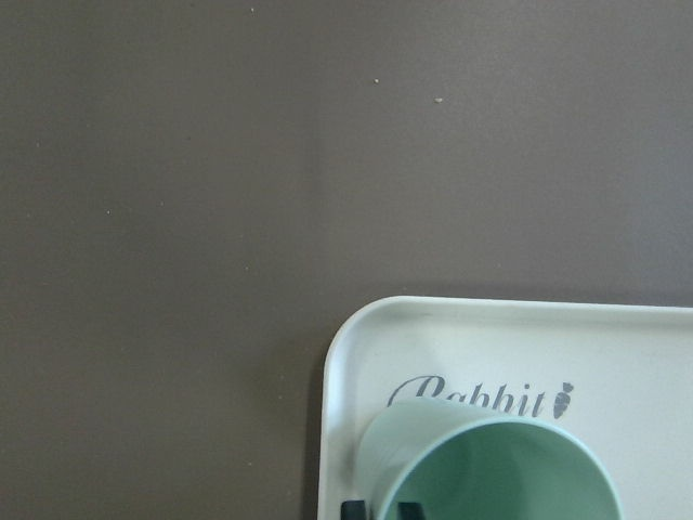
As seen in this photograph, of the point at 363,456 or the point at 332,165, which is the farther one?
the point at 332,165

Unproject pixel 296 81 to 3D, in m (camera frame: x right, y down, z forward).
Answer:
(-0.024, -0.085, 0.237)

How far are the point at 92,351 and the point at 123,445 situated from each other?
43mm

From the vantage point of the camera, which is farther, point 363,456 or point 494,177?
point 494,177

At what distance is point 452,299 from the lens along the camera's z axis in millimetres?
224

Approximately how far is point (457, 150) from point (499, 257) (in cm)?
5.5

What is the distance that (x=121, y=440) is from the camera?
0.22m

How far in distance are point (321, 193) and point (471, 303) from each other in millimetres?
85

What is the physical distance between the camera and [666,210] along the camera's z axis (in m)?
0.25

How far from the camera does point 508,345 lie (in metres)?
0.23

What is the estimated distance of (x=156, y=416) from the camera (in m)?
0.22

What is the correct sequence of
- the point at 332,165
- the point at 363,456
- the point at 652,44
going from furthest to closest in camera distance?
the point at 652,44 > the point at 332,165 > the point at 363,456

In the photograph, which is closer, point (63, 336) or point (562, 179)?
point (63, 336)

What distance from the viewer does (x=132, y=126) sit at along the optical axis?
0.23m

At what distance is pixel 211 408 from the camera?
8.72 inches

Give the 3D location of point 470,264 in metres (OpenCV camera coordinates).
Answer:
(0.058, 0.001, 0.237)

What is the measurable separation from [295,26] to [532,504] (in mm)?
232

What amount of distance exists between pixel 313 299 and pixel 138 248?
81 mm

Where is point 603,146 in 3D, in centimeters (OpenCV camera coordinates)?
(12.7, -5.8, 24.9)

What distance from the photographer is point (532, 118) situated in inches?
9.72

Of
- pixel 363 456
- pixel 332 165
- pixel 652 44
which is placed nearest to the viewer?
pixel 363 456

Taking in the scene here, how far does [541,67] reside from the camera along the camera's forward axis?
250mm

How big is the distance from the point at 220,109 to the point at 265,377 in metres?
0.12
